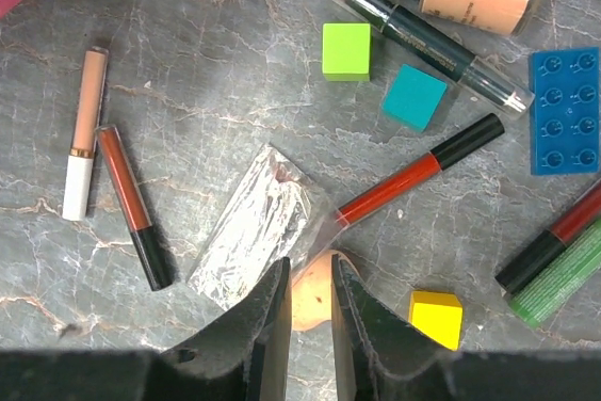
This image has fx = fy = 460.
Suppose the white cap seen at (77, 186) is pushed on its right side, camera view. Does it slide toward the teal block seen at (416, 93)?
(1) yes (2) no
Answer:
(2)
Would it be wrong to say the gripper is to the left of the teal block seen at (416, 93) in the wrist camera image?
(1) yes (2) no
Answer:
(2)
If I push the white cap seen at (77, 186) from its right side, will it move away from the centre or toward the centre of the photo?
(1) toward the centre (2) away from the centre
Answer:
(2)
